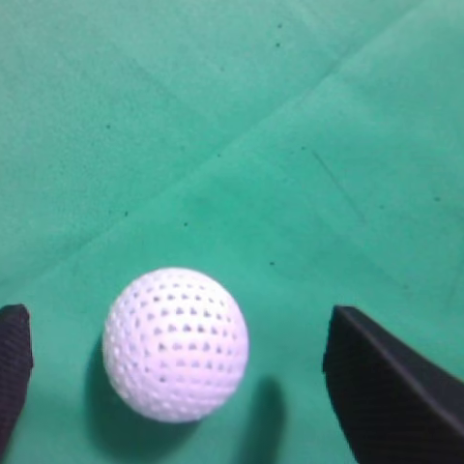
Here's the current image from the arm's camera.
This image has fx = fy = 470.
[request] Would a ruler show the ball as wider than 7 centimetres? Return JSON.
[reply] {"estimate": false}
